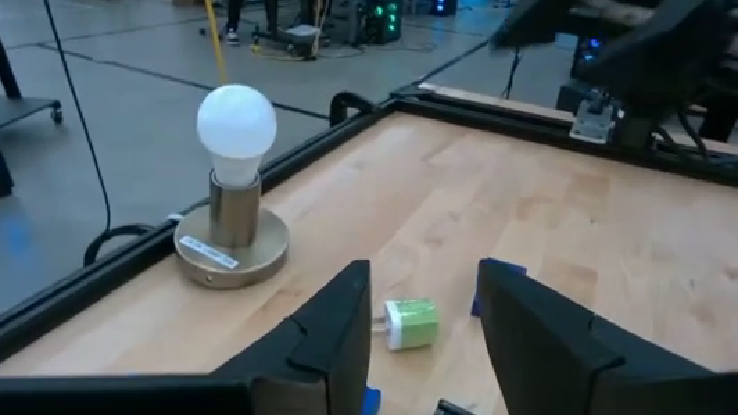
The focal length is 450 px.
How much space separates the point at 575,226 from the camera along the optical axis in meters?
0.48

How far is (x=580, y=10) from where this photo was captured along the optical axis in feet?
1.02

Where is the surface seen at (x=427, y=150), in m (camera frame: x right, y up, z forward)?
(0.084, 0.081, 0.633)

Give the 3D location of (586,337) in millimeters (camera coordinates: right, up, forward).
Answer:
(32, -19, 66)

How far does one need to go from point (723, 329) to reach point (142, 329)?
458mm

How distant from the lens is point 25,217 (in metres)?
2.00

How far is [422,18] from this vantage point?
5.75 metres

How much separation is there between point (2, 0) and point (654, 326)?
702.4 centimetres

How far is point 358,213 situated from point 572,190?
0.889ft

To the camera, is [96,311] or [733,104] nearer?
[96,311]

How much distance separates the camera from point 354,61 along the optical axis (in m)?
4.43

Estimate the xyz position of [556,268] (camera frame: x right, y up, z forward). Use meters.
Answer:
(0.177, -0.057, 0.419)

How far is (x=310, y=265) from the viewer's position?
411 millimetres

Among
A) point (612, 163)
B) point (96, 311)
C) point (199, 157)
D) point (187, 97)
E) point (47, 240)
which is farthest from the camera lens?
point (187, 97)

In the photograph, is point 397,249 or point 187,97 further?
point 187,97

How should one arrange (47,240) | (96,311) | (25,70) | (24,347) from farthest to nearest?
1. (25,70)
2. (47,240)
3. (96,311)
4. (24,347)

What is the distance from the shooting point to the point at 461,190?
0.54m

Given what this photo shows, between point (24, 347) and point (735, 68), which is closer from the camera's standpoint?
point (735, 68)

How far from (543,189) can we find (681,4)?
0.32m

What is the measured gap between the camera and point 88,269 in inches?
14.37

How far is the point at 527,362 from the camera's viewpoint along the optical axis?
7.8 cm

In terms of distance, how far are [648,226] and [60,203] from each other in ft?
7.84

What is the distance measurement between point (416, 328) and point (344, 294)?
25.1 cm
